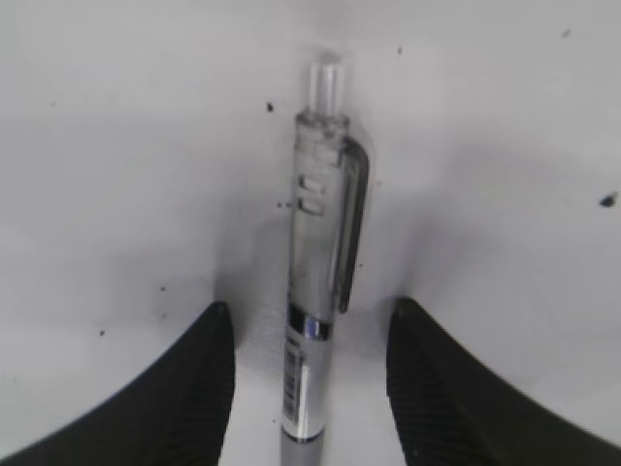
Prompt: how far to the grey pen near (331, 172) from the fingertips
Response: 0.044m

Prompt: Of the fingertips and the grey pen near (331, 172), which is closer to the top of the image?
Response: the grey pen near (331, 172)

